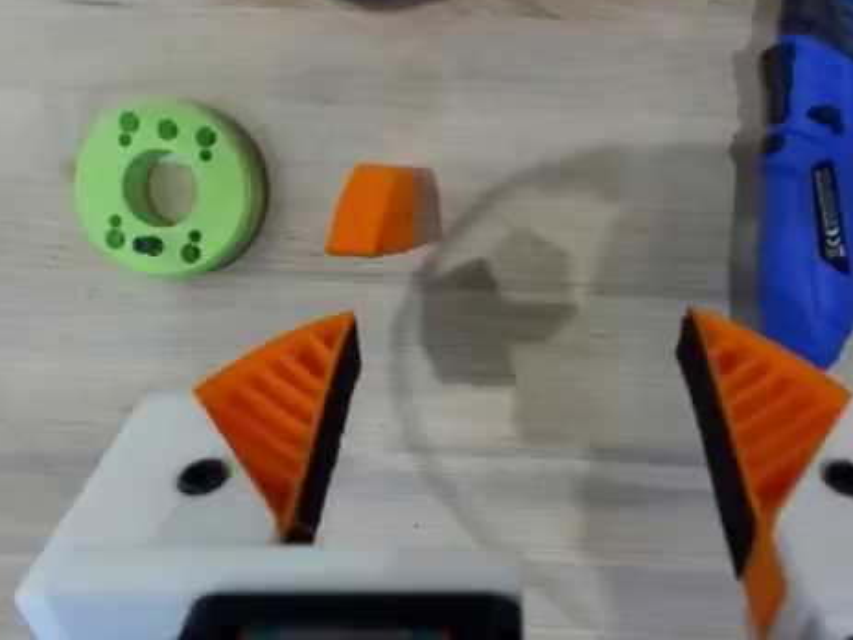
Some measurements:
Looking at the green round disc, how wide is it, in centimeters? My estimate is 9.2 cm.
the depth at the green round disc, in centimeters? Roughly 32.9 cm.
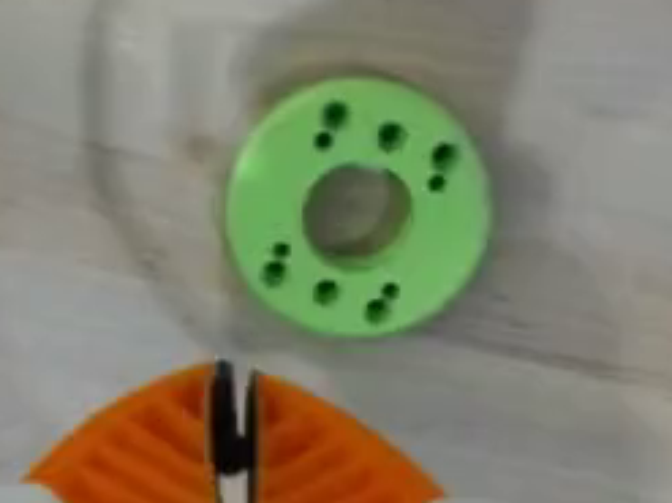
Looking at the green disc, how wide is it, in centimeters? My estimate is 8.9 cm.
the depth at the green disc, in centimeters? Roughly 32.5 cm.
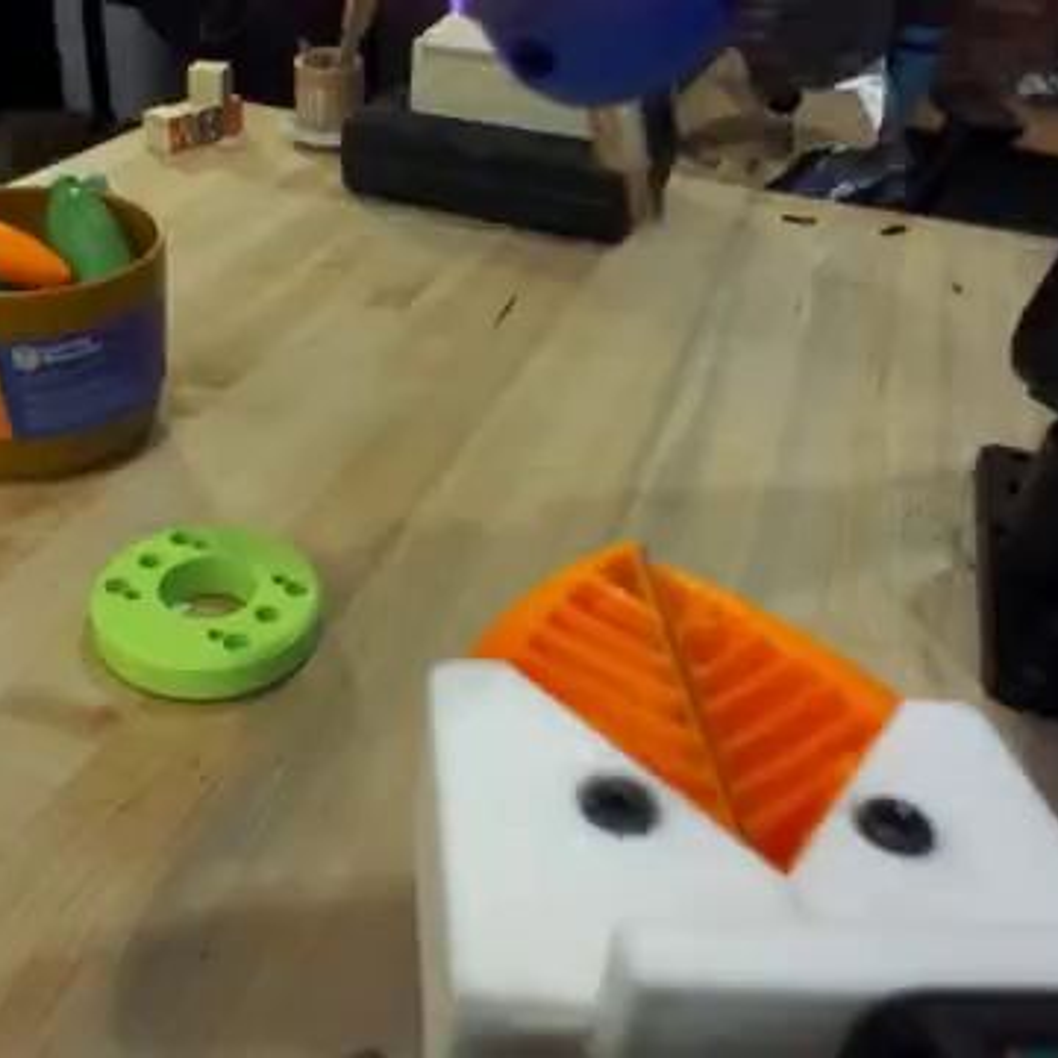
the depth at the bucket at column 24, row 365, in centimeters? Roughly 46.2 cm.
